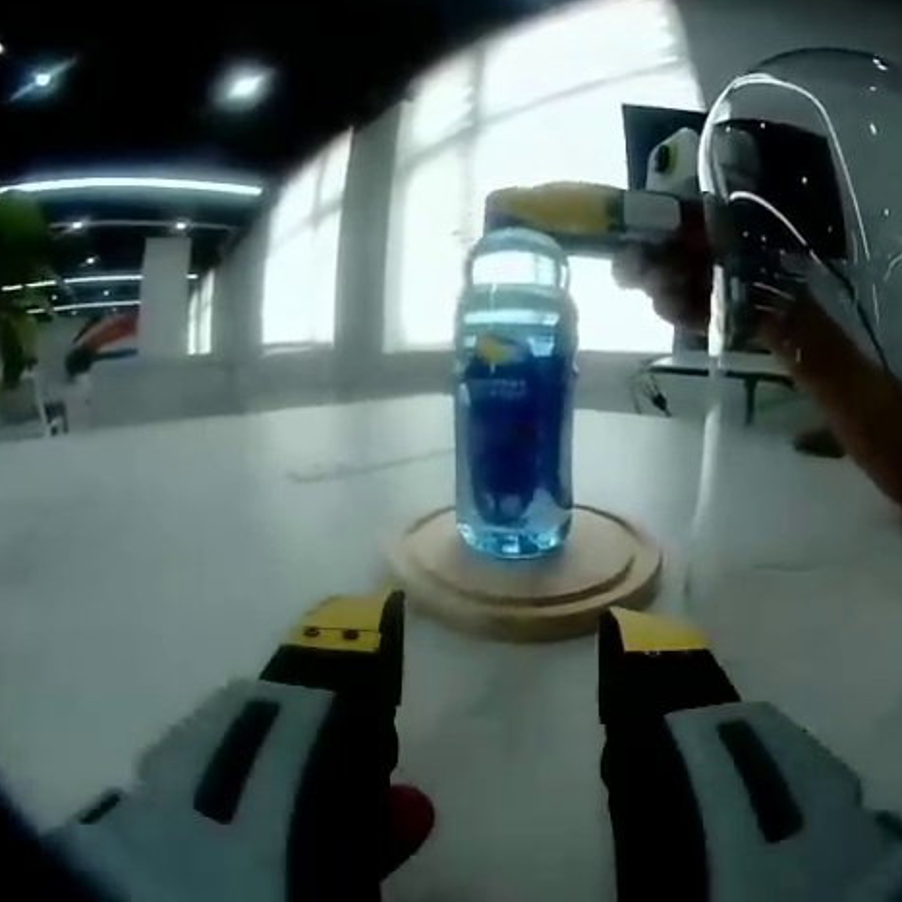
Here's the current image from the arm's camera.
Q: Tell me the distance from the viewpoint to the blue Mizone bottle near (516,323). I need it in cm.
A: Roughly 19.9cm.
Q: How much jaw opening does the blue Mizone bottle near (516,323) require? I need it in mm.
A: Around 62mm across.
